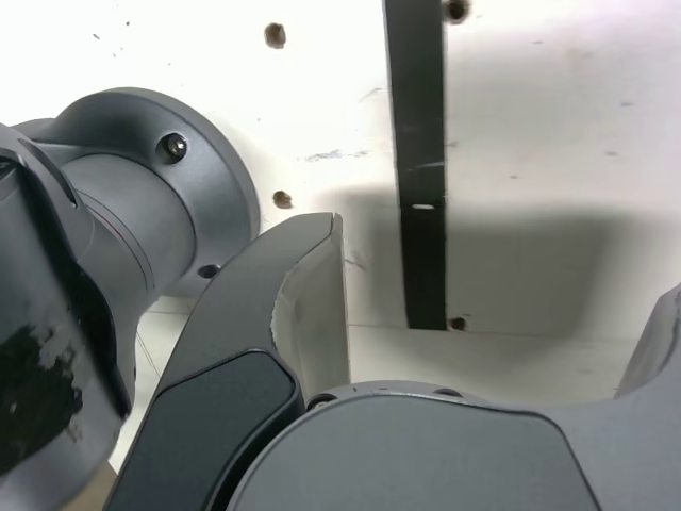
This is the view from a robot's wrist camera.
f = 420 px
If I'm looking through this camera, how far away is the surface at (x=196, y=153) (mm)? 170 millimeters
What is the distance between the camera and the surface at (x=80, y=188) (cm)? 14.3 centimeters
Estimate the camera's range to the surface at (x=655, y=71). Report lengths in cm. 13.2 centimeters
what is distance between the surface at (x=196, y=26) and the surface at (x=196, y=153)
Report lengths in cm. 4.8 centimeters
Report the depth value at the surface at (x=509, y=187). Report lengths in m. 0.163 meters
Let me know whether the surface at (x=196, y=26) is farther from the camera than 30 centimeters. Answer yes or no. No
